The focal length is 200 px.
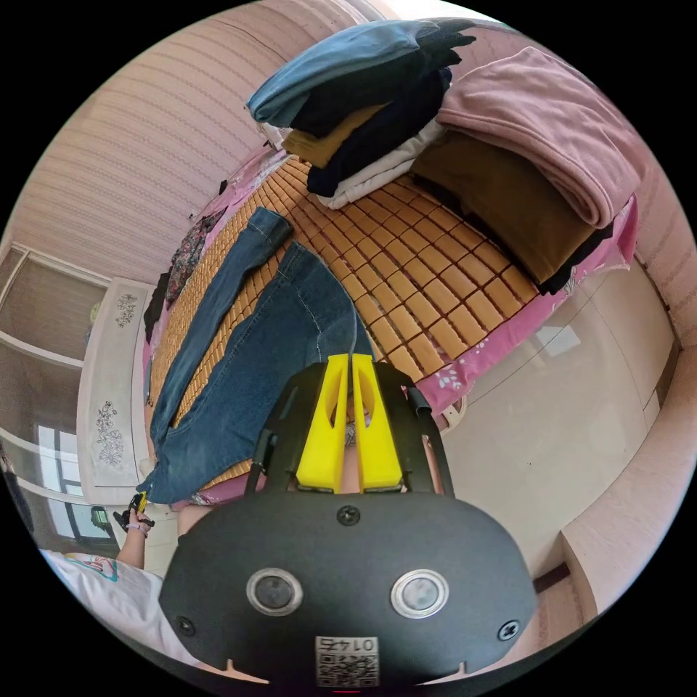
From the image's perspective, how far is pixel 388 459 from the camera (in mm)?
63

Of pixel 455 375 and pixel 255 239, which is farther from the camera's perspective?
pixel 255 239

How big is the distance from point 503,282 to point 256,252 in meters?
0.457

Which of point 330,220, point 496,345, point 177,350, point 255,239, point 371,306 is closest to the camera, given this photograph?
point 496,345

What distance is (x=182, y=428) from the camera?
17.14 inches

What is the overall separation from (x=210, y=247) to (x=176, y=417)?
65.2cm

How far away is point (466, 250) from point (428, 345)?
0.115 meters

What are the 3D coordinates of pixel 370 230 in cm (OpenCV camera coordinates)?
(2.9, -17.2, 25.0)

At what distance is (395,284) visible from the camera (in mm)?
218

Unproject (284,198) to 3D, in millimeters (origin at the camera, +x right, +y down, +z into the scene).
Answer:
(-164, -393, 406)

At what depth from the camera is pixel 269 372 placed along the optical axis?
287 mm

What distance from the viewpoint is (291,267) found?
11.70 inches

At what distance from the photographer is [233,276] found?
0.431 meters

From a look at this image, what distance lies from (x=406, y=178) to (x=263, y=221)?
1.168ft

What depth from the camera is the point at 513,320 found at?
158mm

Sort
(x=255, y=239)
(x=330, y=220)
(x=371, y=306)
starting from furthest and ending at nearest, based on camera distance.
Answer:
(x=255, y=239) → (x=330, y=220) → (x=371, y=306)

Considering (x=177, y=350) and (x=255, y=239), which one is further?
(x=177, y=350)

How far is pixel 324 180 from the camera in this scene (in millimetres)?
228

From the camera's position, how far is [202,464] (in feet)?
1.206

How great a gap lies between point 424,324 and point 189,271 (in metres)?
1.008

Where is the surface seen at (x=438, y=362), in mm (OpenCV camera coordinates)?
(84, 7, 183)

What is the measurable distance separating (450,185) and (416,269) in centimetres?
11.7

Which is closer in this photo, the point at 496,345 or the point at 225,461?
the point at 496,345
